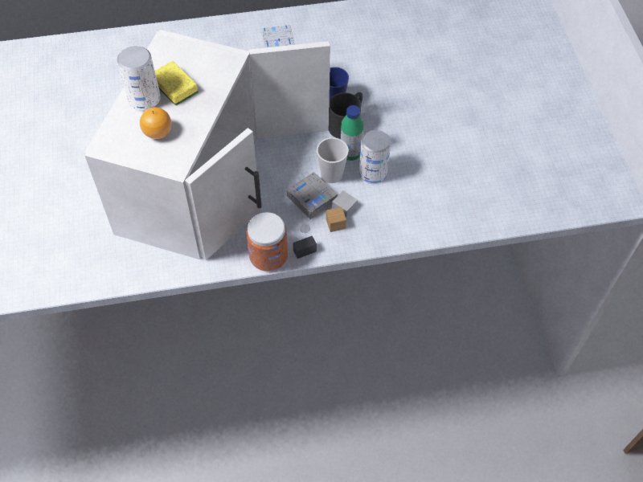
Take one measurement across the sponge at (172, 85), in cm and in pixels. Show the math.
Physical size ≈ 6.3 cm
Edges: (164, 94), (185, 73)
Apparent size = sqrt((185 - 164)^2 + (94 - 73)^2) = 30 px
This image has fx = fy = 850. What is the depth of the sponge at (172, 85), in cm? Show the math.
Distance from the camera = focal length * physical size / apparent size = 850 * 6.3 / 30 = 178.5 cm
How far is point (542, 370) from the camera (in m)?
2.70
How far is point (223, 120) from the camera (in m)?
2.02
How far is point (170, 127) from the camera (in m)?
1.67
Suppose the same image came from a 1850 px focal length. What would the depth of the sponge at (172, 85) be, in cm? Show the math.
Distance from the camera = focal length * physical size / apparent size = 1850 * 6.3 / 30 = 388.5 cm
